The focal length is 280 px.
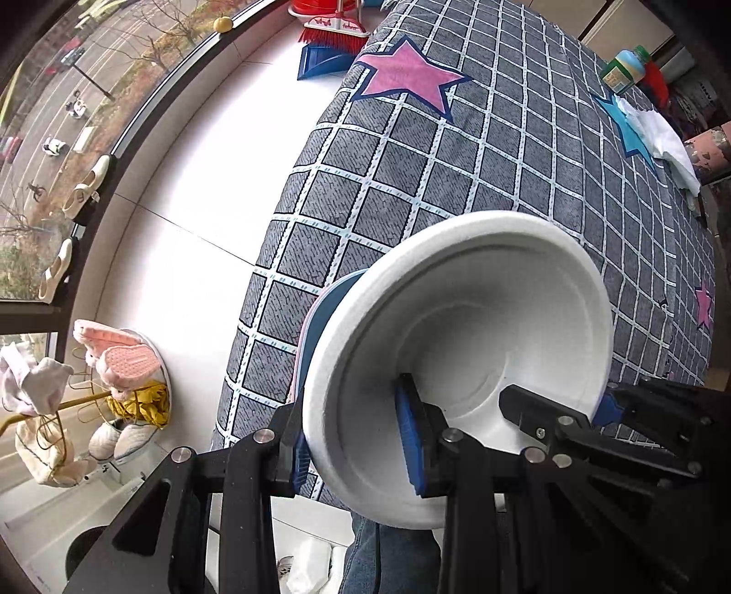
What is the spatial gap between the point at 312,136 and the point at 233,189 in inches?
27.73

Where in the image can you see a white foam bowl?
(480, 357)

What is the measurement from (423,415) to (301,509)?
0.935 meters

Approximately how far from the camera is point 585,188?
0.197 meters

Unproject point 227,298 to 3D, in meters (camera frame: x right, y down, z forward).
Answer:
(-0.381, -0.036, 0.757)

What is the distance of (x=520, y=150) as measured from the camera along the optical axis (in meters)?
0.202

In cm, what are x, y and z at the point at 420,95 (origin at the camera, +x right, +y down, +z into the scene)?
(5.7, -19.7, 19.7)

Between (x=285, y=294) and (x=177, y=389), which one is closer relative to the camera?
(x=285, y=294)

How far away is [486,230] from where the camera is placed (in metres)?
0.082

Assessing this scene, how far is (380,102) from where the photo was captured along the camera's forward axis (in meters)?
0.193

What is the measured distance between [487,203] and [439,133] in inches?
2.90

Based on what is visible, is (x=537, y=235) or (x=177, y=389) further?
(x=177, y=389)

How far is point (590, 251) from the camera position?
19.9 cm

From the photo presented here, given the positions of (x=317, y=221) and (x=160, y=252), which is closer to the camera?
(x=317, y=221)

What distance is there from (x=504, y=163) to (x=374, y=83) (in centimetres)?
13.8

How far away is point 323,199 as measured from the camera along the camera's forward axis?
0.192 metres

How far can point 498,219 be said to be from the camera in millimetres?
81

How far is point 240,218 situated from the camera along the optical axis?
76.2 cm

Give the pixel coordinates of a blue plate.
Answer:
(322, 320)
